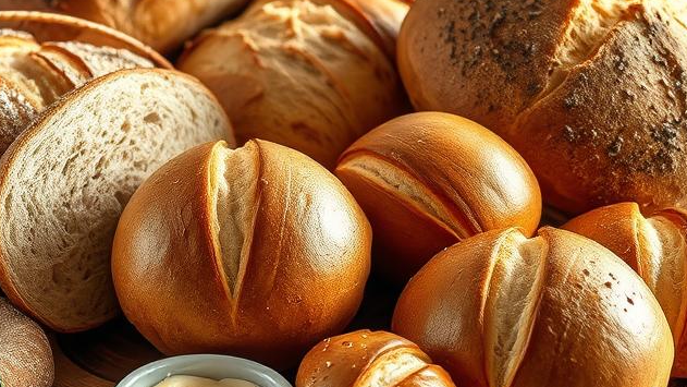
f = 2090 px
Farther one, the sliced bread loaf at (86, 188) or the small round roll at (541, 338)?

The sliced bread loaf lies farther out.

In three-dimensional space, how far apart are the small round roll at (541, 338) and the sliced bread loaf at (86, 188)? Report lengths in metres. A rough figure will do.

Somewhere around 0.25m.

